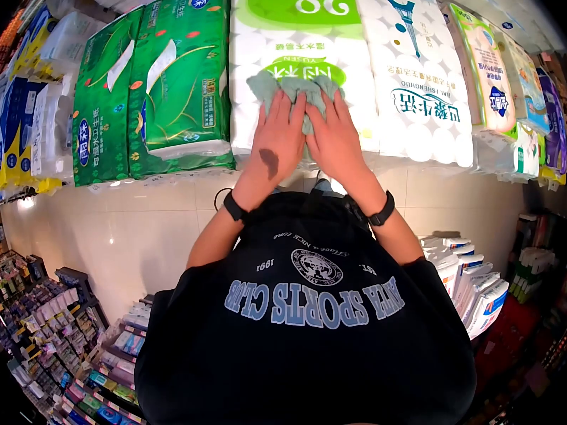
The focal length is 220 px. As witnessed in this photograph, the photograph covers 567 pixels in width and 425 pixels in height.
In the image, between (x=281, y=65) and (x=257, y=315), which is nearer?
(x=257, y=315)

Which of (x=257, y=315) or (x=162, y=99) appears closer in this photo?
(x=257, y=315)

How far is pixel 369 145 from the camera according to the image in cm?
37.2

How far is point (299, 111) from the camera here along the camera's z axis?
1.087 feet

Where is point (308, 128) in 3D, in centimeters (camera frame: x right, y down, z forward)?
(4.2, -13.8, 33.7)

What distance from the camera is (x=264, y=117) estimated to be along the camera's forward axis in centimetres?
34.8

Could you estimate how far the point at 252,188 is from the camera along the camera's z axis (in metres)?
0.336

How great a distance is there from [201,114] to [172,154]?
130 millimetres

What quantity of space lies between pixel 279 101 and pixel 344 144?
0.434 ft

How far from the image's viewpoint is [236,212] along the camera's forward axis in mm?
341

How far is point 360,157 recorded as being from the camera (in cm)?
33.8

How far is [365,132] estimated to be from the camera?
0.364 metres

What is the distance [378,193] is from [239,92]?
0.310 meters

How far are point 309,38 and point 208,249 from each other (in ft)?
1.485

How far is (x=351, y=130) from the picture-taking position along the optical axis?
33.9 centimetres

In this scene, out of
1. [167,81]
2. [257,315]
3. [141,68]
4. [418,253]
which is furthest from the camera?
[141,68]

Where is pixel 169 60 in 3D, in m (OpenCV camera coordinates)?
(-0.216, -0.298, 0.302)

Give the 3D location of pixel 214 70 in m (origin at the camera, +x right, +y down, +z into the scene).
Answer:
(-0.120, -0.253, 0.312)

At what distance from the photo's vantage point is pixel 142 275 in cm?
198.1

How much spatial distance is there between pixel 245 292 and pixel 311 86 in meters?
0.331

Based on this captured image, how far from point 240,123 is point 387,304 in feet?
1.231

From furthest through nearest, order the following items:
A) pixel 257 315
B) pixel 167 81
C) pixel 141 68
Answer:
pixel 141 68, pixel 167 81, pixel 257 315
